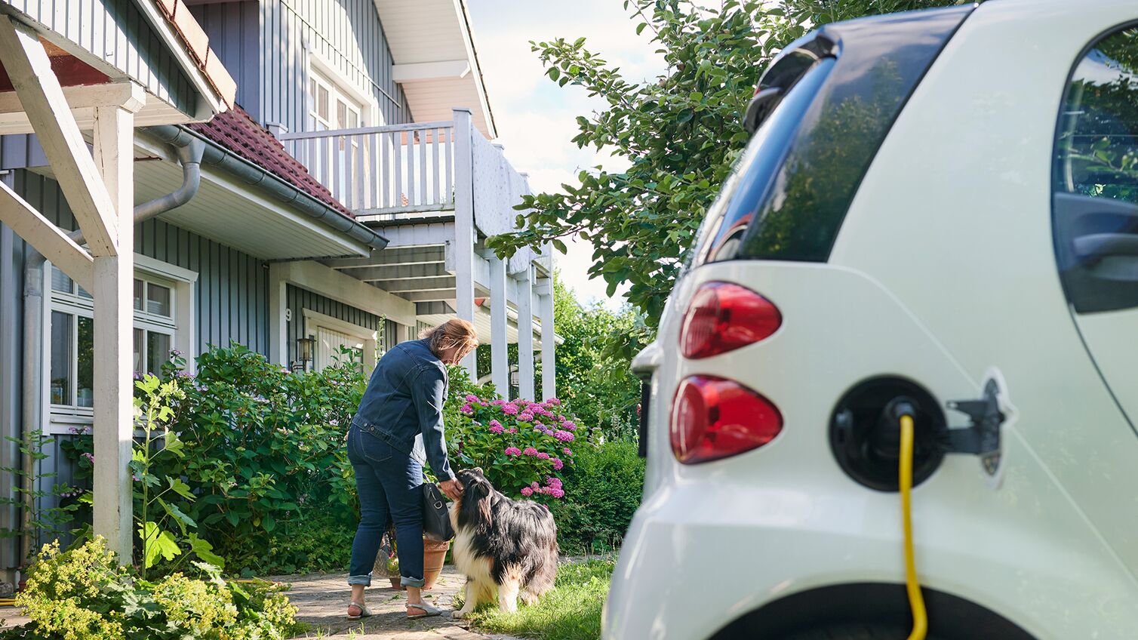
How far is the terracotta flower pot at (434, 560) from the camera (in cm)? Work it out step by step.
Edge pixels: (429, 537), (428, 589)
Actual size: about 31.8 cm
Size in the image = sqrt((429 - 428)^2 + (589 - 537)^2) = 52 px
Focal length: about 1050 px
Distance from the camera = focal length * actual size / size in the image = 1050 * 31.8 / 52 = 642.1 cm
